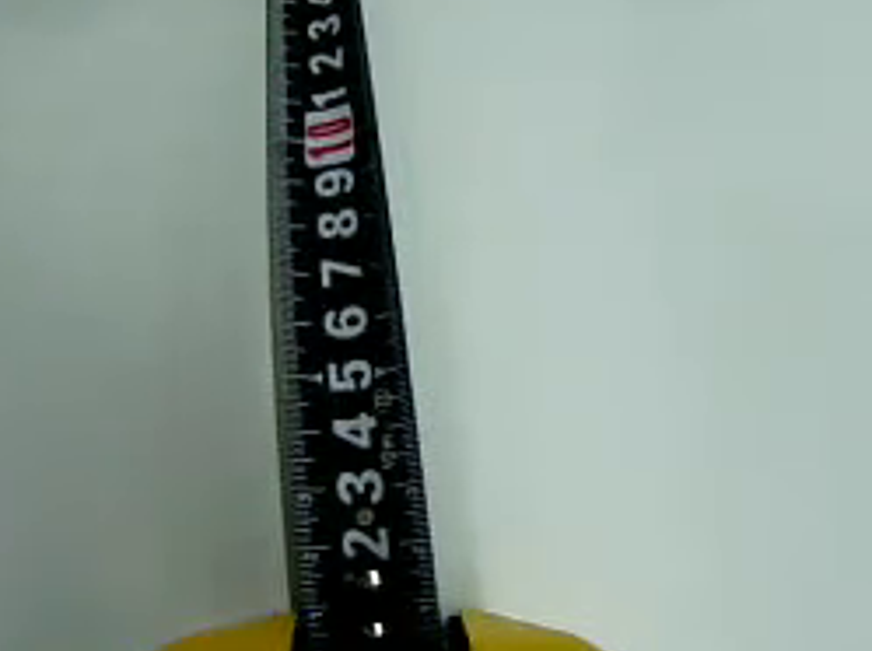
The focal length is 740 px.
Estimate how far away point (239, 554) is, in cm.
12.9
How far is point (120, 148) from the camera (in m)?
0.159
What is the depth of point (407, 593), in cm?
11.2
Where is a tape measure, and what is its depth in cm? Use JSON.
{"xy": [358, 540], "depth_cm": 11.5}
